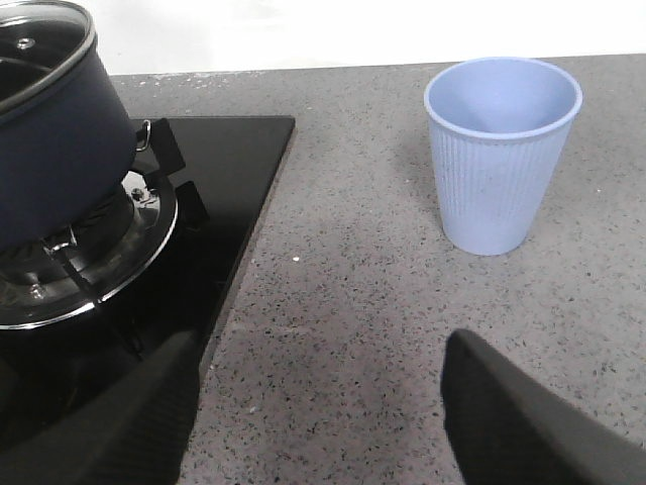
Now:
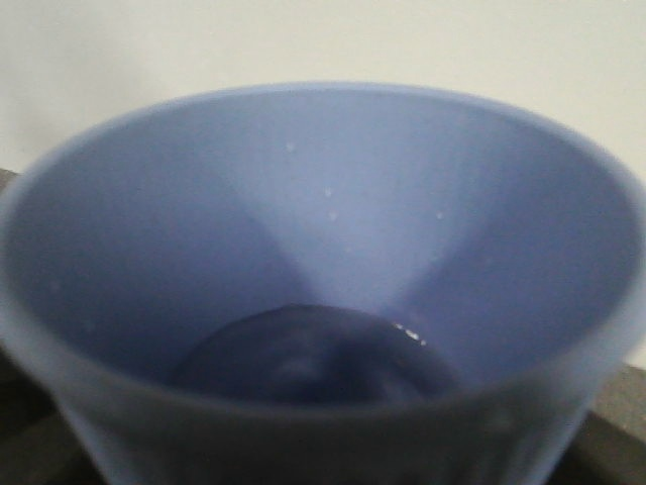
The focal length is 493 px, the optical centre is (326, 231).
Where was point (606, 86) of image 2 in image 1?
out of view
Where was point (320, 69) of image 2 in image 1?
out of view
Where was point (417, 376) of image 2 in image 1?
on the gripper
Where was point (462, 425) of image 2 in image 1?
on the gripper
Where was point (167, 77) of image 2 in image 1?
out of view
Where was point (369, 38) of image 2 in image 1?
out of view
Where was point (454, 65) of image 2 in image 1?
out of view
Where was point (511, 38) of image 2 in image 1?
out of view
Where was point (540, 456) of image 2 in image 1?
on the gripper
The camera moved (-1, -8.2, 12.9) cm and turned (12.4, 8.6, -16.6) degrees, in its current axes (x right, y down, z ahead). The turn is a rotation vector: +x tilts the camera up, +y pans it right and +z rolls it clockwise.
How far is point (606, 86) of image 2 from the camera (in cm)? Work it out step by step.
In image 1: out of view, so can't triangulate
Estimated depth ~ 32.9 cm
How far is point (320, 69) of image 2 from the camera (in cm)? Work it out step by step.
In image 1: out of view, so can't triangulate
Estimated depth ~ 36.4 cm
